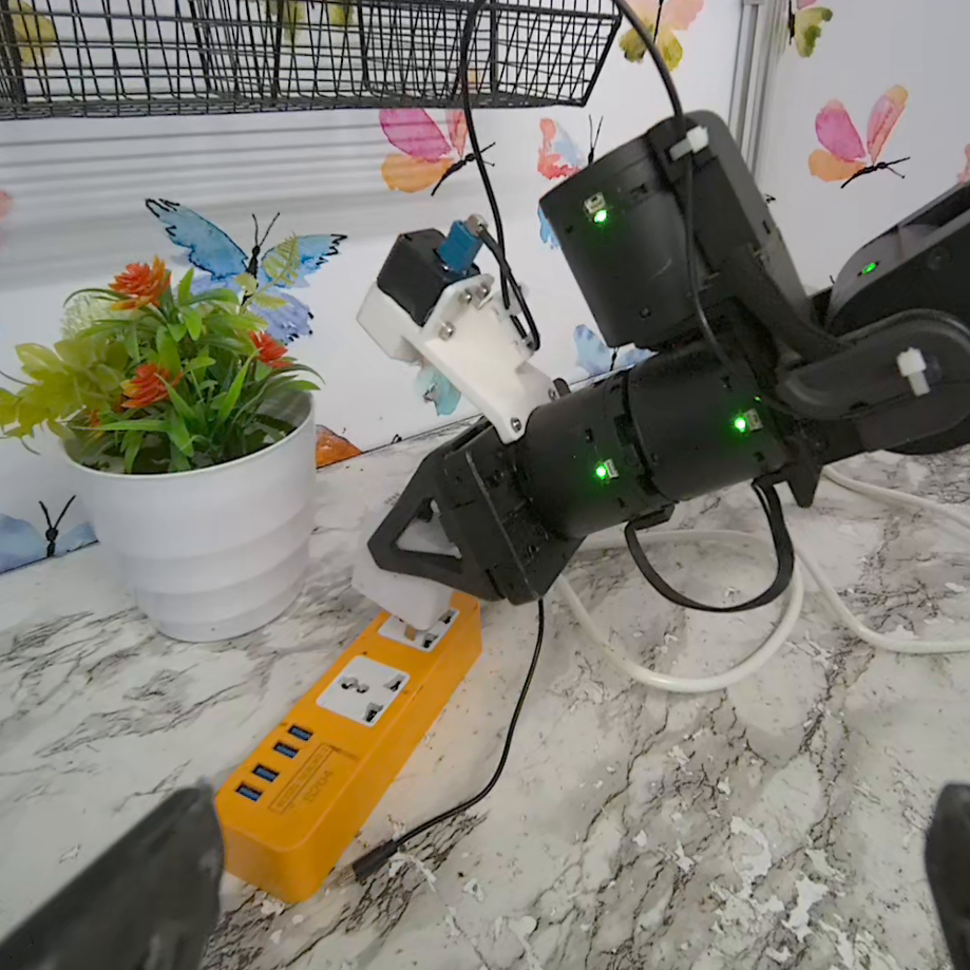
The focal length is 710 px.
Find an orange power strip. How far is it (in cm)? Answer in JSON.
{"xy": [293, 805], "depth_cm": 29.1}
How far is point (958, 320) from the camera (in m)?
0.203
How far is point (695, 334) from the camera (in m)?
0.239
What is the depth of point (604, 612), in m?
0.443
